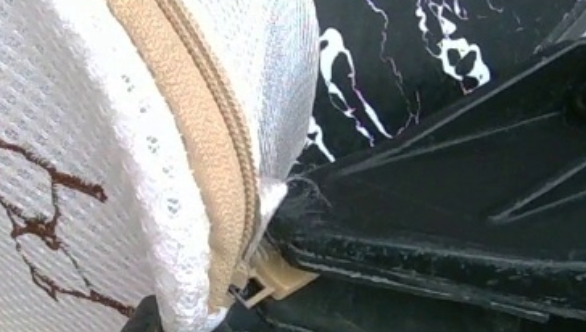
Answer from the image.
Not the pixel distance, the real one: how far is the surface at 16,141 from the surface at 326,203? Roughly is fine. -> 57 mm.
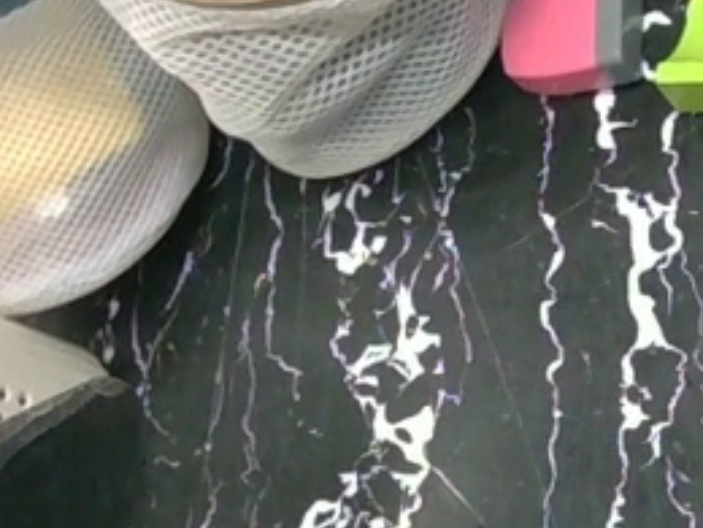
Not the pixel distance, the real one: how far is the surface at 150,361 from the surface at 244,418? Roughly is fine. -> 65 mm.
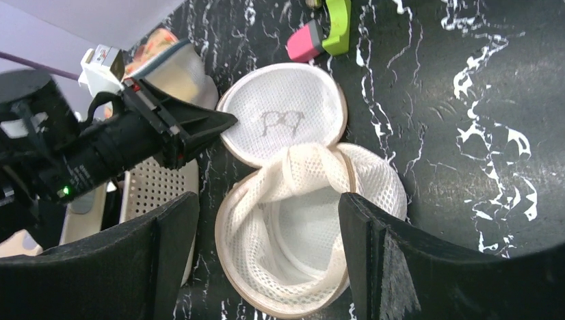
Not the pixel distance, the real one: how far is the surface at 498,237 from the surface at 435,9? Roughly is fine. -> 242 mm.
